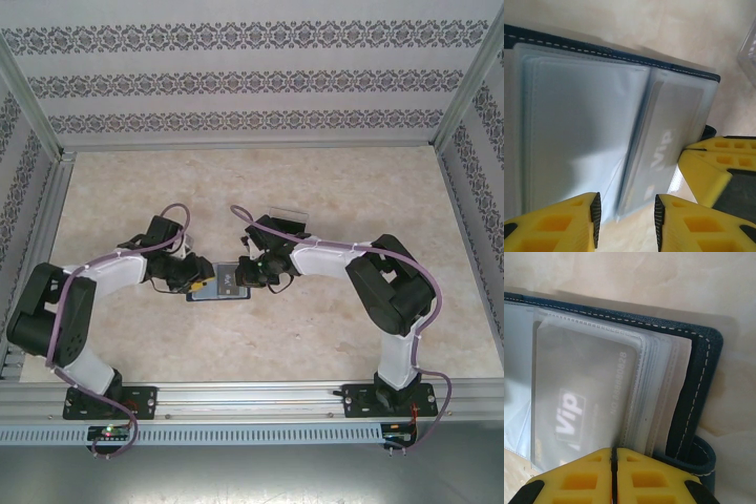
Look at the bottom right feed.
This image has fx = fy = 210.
**Please tell me how far I should go up or down in the tool frame to center on the Vip card seen at (x=582, y=399). Answer in millimetres.**
up by 24

**The Vip card seen at (x=582, y=399), relative to the gripper: left side or right side?**
left

**Quick one: depth of the Vip card seen at (x=582, y=399) in millimetres?**
93

